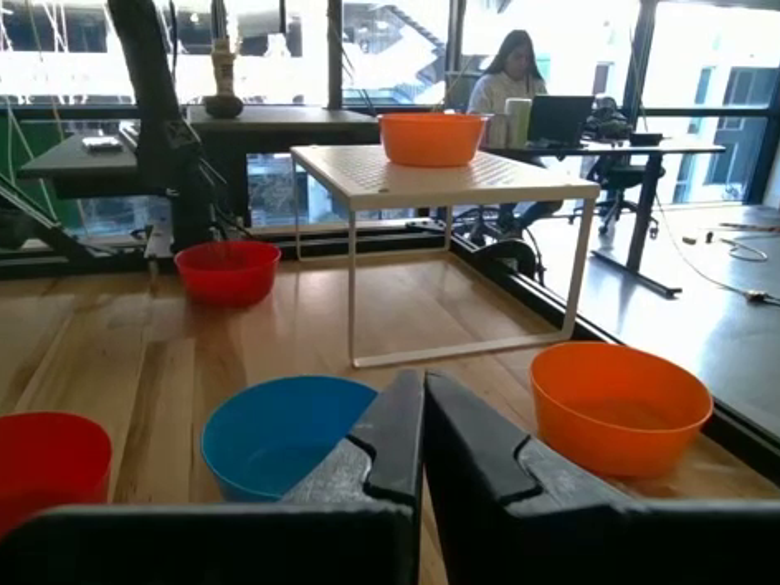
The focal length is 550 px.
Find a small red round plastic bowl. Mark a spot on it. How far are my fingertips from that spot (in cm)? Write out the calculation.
Where the fingertips would meet: pixel (430, 396), depth ≈ 10.9 cm
Small red round plastic bowl: pixel (235, 275), depth ≈ 59.8 cm
Ahead = object depth - fingertip depth = 59.8 - 10.9 = 48.9 cm
Right of the fingertips ≈ -16.4 cm
Down from the fingertips ≈ -4.9 cm
Distance = sqrt(ahead^2 + right^2 + down^2) = sqrt(48.9^2 + (-16.4)^2 + (-4.9)^2) = 51.8 cm
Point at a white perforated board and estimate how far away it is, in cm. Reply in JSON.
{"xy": [377, 184], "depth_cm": 46.1}
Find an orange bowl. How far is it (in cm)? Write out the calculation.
Position in the image: (428, 139)
Edges: (382, 140), (480, 140)
Apparent size = 480 - 382 = 98 px
True size ≈ 9.8 cm
Depth = focal length * true size / apparent size = 550 * 9.8 / 98 = 55.0 cm
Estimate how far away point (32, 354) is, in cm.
49.9
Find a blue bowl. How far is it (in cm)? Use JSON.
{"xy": [278, 427], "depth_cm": 37.3}
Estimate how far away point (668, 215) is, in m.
3.899
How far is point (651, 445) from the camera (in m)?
0.328
